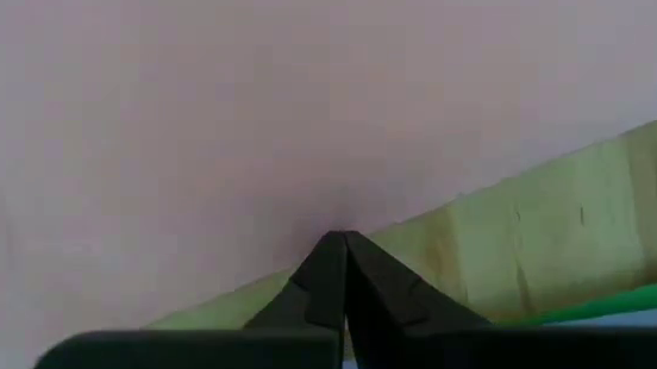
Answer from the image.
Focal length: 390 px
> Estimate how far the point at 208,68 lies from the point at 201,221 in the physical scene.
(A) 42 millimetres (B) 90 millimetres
(A) 42 millimetres
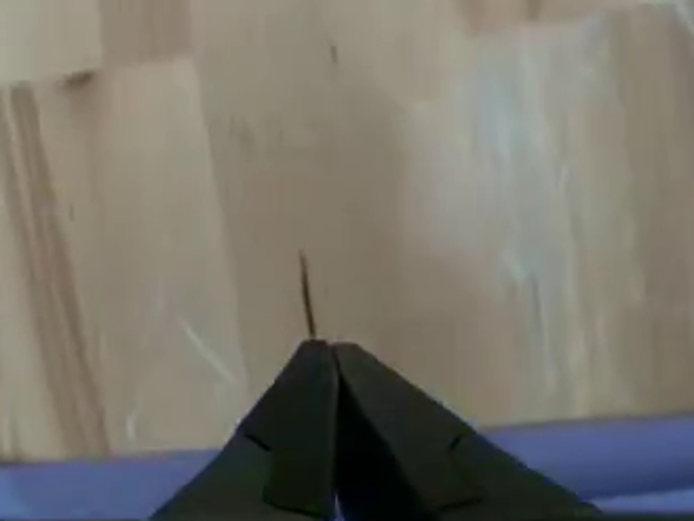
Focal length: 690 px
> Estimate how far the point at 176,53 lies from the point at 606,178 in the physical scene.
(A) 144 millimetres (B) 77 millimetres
(B) 77 millimetres
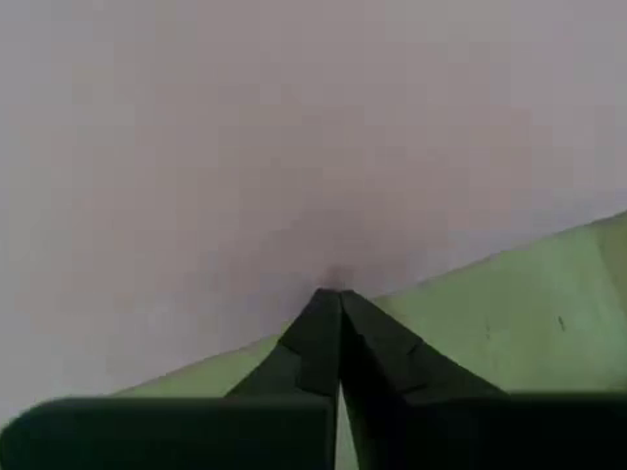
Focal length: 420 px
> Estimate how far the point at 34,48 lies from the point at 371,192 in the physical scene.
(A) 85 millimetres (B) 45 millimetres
(A) 85 millimetres
